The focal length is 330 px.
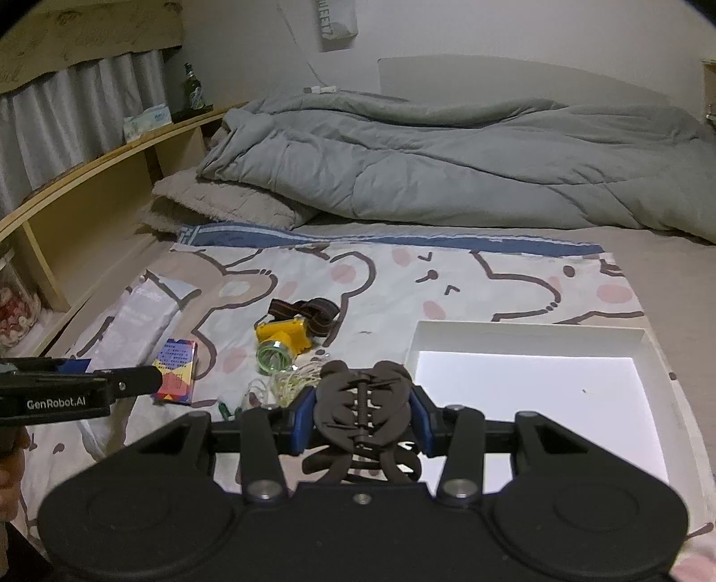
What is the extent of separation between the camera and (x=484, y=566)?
3.7 centimetres

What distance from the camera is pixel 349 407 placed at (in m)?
0.121

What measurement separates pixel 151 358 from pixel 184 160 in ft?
3.686

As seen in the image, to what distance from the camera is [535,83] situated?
2.813 ft

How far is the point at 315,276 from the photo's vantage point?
580mm

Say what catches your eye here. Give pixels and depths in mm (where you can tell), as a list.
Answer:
- bottle (193, 90): 1017 mm
- colourful small box (176, 372): 399 mm
- rumpled grey duvet (448, 166): 710 mm
- wooden shelf (90, 179)
- beige blanket (224, 202): 722 mm
- brown strap (319, 315): 451 mm

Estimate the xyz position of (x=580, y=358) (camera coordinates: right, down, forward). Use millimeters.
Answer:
(279, 61, 366)

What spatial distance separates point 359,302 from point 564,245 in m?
0.430

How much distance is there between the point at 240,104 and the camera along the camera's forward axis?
3.587 ft

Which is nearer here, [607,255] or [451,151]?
[607,255]

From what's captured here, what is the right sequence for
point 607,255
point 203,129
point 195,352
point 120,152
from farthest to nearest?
point 203,129 > point 120,152 > point 607,255 > point 195,352

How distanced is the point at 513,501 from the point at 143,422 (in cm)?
46.8

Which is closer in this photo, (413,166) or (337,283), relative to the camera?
(337,283)

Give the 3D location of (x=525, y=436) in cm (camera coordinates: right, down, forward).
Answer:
(4.1, 3.2, 7.4)

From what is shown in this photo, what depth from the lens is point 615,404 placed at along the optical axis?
0.302 m

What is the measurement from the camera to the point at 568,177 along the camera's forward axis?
2.029ft

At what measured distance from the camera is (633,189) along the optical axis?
56.8cm

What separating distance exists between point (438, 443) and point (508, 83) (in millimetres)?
1253
